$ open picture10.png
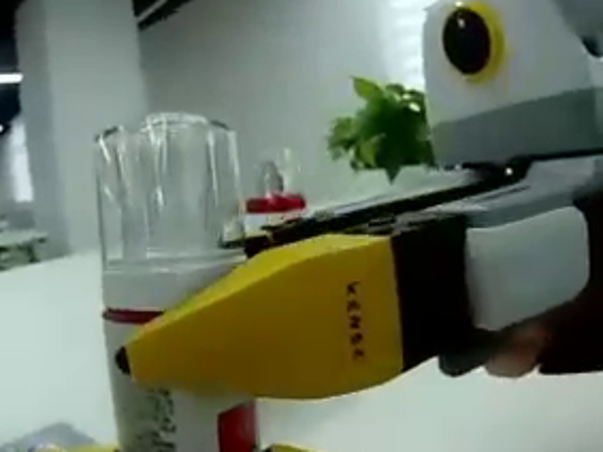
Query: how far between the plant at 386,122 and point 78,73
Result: About 232.5 centimeters apart.
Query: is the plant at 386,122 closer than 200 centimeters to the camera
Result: yes
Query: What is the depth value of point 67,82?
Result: Close to 249.0 centimeters.
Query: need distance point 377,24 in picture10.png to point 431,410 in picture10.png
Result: Straight line: 270.3 centimeters.
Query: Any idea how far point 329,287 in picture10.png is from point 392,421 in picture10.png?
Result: Best guess: 20.1 centimeters.
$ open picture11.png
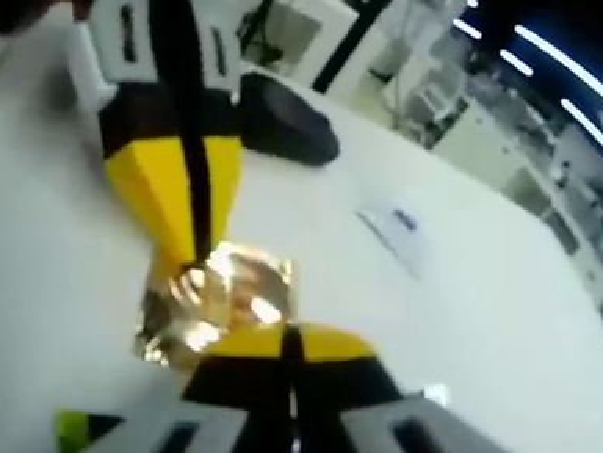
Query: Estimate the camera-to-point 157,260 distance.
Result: 12.6 centimeters.
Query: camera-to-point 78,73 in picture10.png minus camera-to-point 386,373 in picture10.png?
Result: I'd say 246.2 centimeters.
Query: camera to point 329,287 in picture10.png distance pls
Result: Roughly 7.7 centimeters.
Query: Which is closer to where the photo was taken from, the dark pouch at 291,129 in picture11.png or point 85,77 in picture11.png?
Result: Should be point 85,77 in picture11.png.
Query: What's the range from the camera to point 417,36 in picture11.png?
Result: Estimated at 348.1 centimeters.
